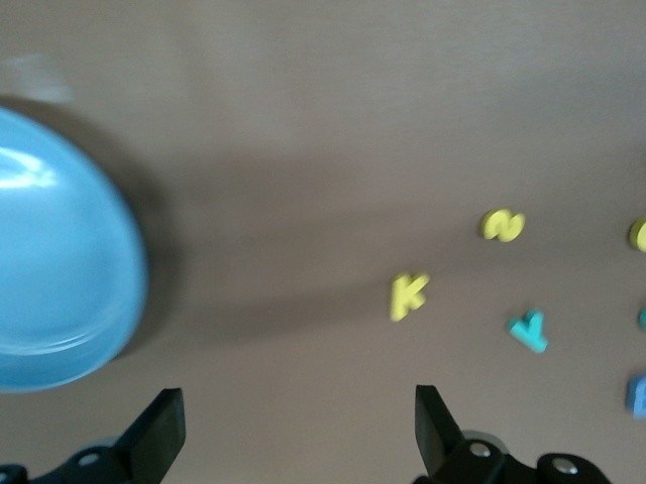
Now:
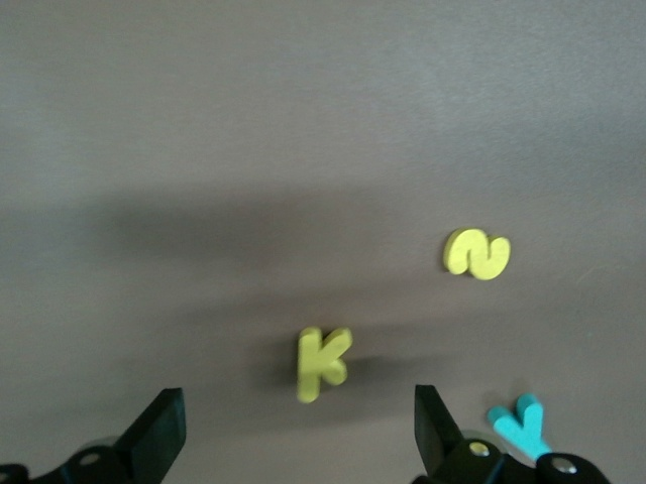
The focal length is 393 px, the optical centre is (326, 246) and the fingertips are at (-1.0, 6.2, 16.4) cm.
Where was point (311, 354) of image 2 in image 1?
[399, 291]
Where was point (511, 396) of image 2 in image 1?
[522, 311]
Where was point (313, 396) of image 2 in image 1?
[400, 317]
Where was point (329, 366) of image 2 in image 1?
[410, 299]
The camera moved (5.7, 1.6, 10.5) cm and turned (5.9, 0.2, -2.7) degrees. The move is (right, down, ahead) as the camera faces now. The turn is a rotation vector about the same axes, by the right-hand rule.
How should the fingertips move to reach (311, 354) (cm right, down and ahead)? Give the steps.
Same point in image 1: (399, 291)
Lens distortion: small
With the camera's turn undone = (399, 291) rotated by (-5.9, -0.2, 2.7) degrees = (396, 336)
Shift in x = 396 - 311 = 85 px
Pixels from centre = 396 - 326 = 70 px
Depth = (focal length · move right - pixels from centre · move ahead) / shift = (393 · 5.7 - 70 · 10.5) / 85 = (2240.1 - 735) / 85 = 1505.1 / 85 = 17.7 cm
Right of the camera = (x - centre x) · depth / focal length = (311 - 326) · 17.7 / 393 = -0.7 cm
Down from the camera = (y - centre y) · depth / focal length = (354 - 246) · 17.7 / 393 = 4.9 cm
Offset = (right, down, depth) - fingertips = (-0.7, 4.9, 17.7) - (-1.0, 6.2, 16.4) = (0.3, -1.3, 1.3) cm
Between the fingers? maybe
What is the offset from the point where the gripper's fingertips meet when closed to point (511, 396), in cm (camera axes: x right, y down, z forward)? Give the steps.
Same point in image 1: (522, 311)
Lens distortion: small
With the camera's turn undone = (522, 311) rotated by (-5.9, -0.2, 2.7) degrees = (521, 363)
Shift in y = 363 - 396 = -33 px
Pixels from centre = 363 - 246 = 117 px
Depth = (focal length · move down - pixels from centre · move ahead) / shift = (393 · 1.6 - 117 · 10.5) / (-33) = (628.8 - 1228.5) / (-33) = -599.7 / (-33) = 18.2 cm
Right of the camera ≈ 8.7 cm
Down from the camera ≈ 7.1 cm
Offset = (right, down, depth) - fingertips = (8.7, 7.1, 18.2) - (-1.0, 6.2, 16.4) = (9.7, 0.9, 1.8) cm
Between the fingers? no
